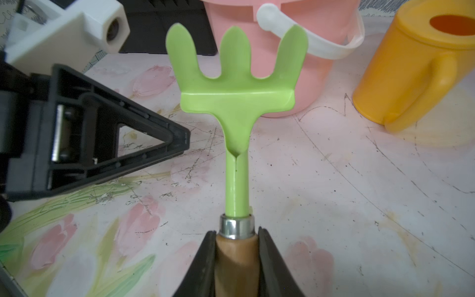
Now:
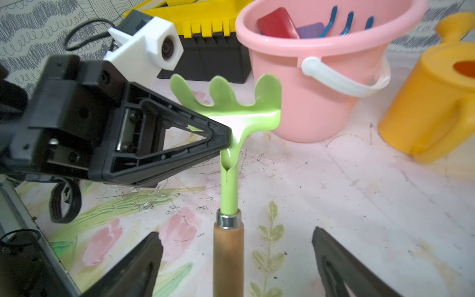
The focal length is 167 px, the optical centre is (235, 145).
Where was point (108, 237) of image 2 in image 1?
[61, 235]
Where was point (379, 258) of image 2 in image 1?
[346, 231]
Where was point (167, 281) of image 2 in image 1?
[127, 276]
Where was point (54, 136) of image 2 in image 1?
moved
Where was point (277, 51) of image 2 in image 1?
out of view
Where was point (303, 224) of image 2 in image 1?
[273, 203]
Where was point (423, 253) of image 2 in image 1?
[388, 223]
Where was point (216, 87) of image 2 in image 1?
moved
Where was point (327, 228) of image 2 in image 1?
[296, 205]
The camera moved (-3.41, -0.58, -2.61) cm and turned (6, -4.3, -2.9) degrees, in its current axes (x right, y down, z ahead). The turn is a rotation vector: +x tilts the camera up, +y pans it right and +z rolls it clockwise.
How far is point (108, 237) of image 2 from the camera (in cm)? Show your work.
In image 1: (61, 235)
Lens distortion: small, but non-square pixels can throw off triangulation
Depth ≈ 27.4 cm
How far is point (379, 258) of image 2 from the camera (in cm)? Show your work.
In image 1: (346, 231)
Lens distortion: small, but non-square pixels can throw off triangulation
Depth ≈ 19.7 cm
